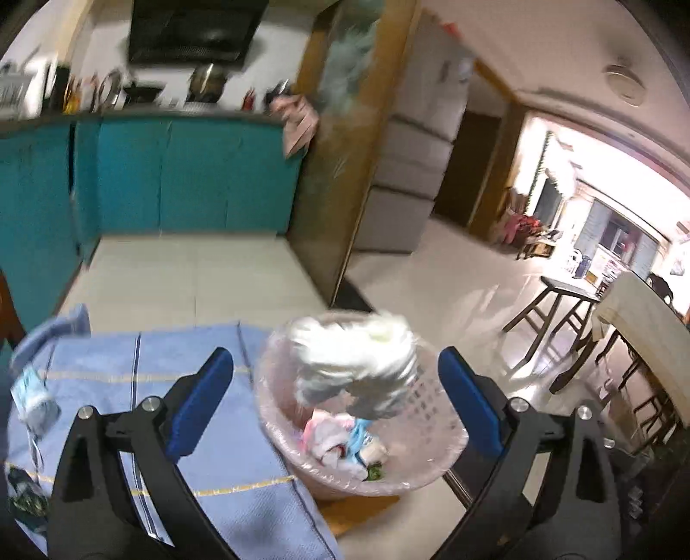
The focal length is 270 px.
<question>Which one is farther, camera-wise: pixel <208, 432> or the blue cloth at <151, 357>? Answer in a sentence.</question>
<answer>Of pixel <208, 432> and the blue cloth at <151, 357>, the camera is farther from the blue cloth at <151, 357>.</answer>
